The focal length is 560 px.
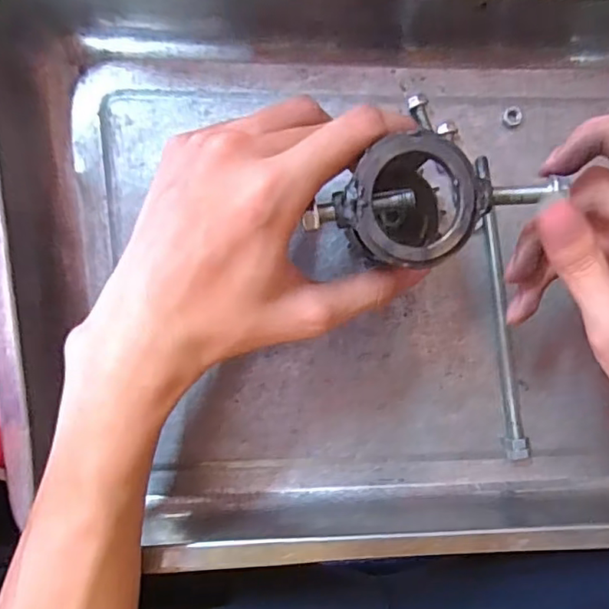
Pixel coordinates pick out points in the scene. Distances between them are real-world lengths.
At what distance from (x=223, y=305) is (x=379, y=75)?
17.4 centimetres

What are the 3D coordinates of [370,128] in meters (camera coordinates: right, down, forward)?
(0.027, -0.063, 0.223)

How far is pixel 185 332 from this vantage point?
9.45 inches

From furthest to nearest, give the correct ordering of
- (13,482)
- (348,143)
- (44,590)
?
(13,482), (44,590), (348,143)

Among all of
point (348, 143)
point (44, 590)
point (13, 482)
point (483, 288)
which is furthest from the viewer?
point (483, 288)

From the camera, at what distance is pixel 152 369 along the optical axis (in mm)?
239

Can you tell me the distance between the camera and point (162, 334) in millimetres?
239

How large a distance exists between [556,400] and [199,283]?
0.713 ft

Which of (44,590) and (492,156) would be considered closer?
(44,590)

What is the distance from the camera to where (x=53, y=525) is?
0.25 meters

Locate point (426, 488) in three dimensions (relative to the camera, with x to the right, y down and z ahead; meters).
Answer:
(0.072, 0.109, 0.312)

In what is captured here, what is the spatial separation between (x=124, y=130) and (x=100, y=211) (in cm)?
4.4

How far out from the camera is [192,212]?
0.23 metres

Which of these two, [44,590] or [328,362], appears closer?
[44,590]

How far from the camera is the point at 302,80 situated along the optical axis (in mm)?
336

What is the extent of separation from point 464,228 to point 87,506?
0.633 ft

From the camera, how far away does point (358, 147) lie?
0.731ft

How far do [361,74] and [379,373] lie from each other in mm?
163

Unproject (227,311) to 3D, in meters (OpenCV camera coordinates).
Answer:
(-0.029, 0.005, 0.235)

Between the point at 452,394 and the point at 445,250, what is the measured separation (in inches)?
5.16

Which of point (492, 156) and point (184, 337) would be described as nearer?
point (184, 337)

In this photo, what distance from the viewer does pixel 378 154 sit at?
21.7 cm

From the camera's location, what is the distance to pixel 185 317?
0.782 feet
